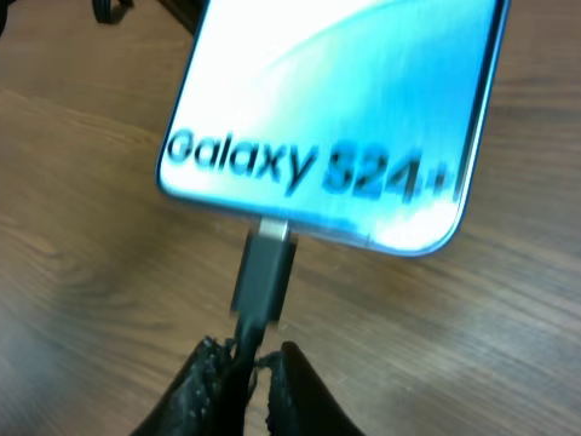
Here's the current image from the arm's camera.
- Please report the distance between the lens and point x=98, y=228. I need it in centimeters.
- I'd estimate 40.4 centimeters.
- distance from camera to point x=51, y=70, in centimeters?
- Around 56.4 centimeters.
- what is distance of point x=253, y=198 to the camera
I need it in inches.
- 3.6 inches.
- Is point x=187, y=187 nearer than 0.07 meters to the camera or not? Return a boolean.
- False
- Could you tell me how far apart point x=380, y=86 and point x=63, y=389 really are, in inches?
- That's roughly 15.5 inches.
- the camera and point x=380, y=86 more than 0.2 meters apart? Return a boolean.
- False
